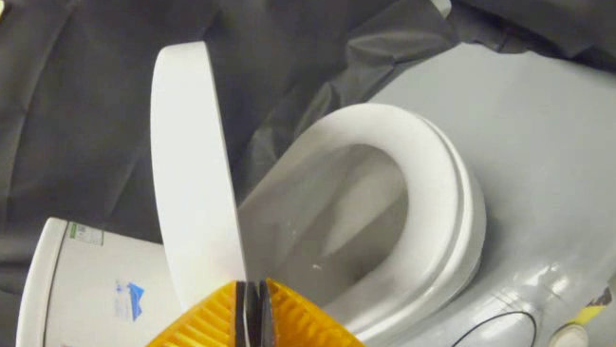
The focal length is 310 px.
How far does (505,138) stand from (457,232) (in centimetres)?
55.0

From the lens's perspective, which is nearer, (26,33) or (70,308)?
(70,308)

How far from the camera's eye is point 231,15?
32.09 inches

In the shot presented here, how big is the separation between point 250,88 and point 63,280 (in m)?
0.86

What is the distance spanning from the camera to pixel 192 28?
0.78 m

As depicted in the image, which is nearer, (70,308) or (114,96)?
(70,308)

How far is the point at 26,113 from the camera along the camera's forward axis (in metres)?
0.60

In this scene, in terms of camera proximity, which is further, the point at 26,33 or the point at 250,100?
the point at 250,100

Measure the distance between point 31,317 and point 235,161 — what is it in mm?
941

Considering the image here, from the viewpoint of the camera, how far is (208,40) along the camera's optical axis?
83.1cm

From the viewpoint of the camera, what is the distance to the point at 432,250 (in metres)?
0.27

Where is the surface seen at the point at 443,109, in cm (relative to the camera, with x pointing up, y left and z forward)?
(20.6, -41.0, 82.4)

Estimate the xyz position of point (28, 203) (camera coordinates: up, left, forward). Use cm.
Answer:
(-14.0, 95.4, 72.1)

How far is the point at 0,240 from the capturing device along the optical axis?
692 millimetres

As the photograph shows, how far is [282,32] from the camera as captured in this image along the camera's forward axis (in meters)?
0.91

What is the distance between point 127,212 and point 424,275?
106.6cm

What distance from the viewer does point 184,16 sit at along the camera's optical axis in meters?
0.75

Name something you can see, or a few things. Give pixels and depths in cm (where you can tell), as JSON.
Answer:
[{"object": "pale grey floor", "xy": [545, 129]}, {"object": "white toilet lid", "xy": [193, 166]}, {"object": "white seat ring", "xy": [439, 215]}, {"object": "open bowl", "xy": [337, 215], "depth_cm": 51.2}, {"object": "white tank", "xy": [90, 300], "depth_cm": 34.5}]
